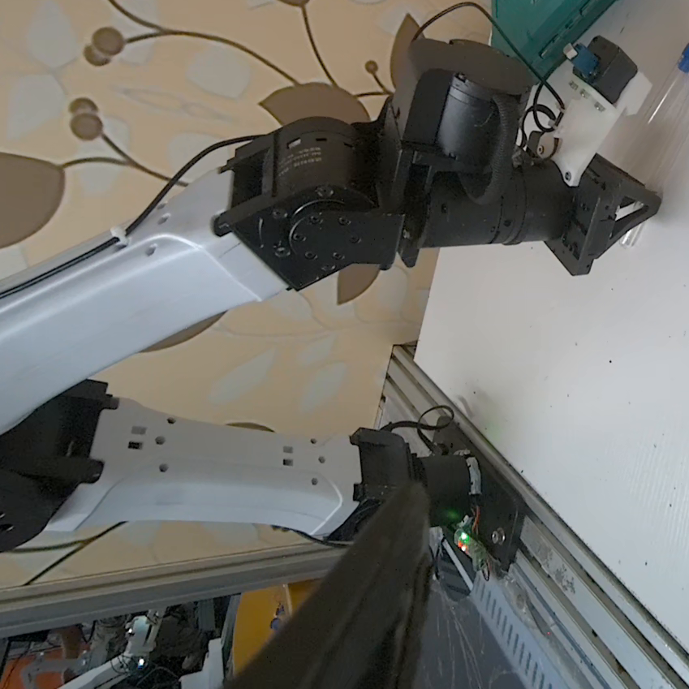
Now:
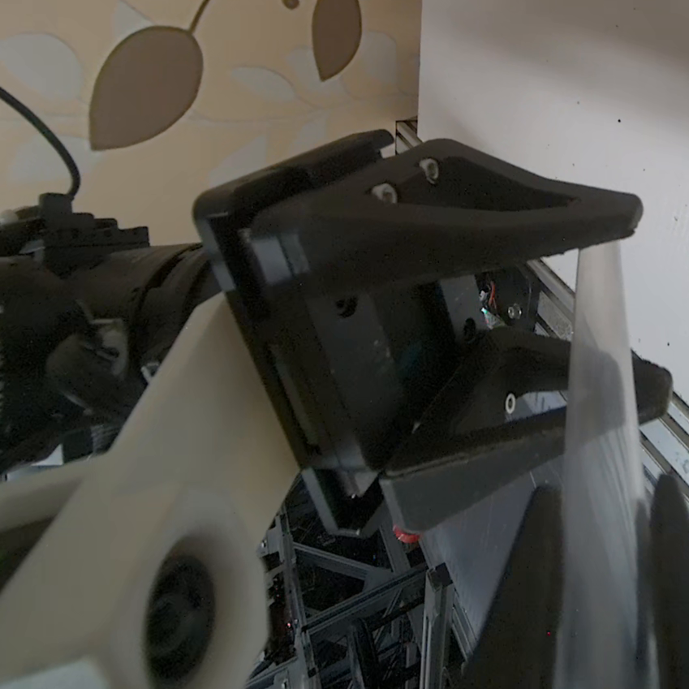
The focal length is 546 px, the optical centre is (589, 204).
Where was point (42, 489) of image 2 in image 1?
moved
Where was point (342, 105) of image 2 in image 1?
[349, 327]
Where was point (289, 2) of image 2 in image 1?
hidden
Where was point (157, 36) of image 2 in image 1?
hidden
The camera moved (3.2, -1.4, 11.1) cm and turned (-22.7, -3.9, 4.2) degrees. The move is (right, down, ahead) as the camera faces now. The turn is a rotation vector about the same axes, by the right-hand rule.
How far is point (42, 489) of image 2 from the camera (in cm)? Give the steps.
In image 1: it moved, so can't triangulate
Depth by eye ≈ 9.4 cm
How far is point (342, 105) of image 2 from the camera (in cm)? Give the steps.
In image 1: (349, 327)
Lens distortion: small, but non-square pixels can throw off triangulation
Depth by eye ≈ 72.3 cm
